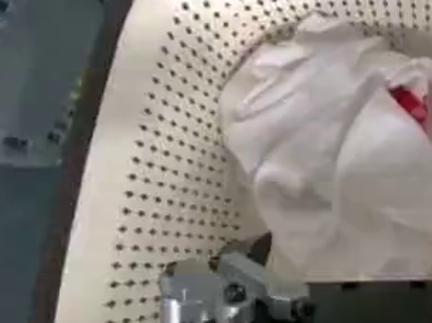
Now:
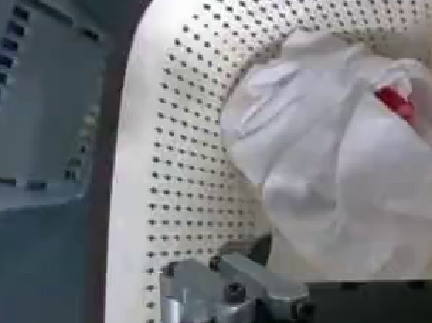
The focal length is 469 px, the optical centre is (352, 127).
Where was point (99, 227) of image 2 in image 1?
[68, 190]
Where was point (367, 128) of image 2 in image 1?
[375, 126]
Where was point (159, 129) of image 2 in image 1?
[151, 95]
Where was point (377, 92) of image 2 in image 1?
[391, 90]
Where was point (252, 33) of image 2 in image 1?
[266, 11]
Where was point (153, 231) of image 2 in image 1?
[129, 205]
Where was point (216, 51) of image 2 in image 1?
[224, 24]
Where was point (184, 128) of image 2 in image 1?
[180, 99]
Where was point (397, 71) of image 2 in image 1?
[414, 70]
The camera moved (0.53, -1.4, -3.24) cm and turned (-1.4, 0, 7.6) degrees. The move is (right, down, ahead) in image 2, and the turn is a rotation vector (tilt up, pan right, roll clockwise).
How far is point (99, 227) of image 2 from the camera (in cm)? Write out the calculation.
Match in image 1: (68, 190)
Lens distortion: small
Without the rotation = (68, 190) rotated by (1.4, 0, -7.6) degrees = (79, 215)
Disparity in x = 79 - 99 = -20 px
Pixels from centre = 79 - 352 = -273 px
Depth = (focal length * move right - pixels from centre * move ahead) / disparity = (469 * 0.53 - (-273) * (-3.24)) / (-20) = (248.57 - 884.52) / (-20) = -635.95 / (-20) = 31.8 cm
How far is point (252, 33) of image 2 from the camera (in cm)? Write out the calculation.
Match in image 1: (266, 11)
Lens distortion: small
Without the rotation = (266, 11) rotated by (1.4, 0, -7.6) degrees = (250, 11)
Disparity in y = 11 - 33 = -22 px
Pixels from centre = 11 - 127 = -116 px
Depth = (focal length * move down - pixels from centre * move ahead) / disparity = (469 * (-1.4) - (-116) * (-3.24)) / (-22) = (-656.6 - 375.84) / (-22) = -1032.44 / (-22) = 46.9 cm
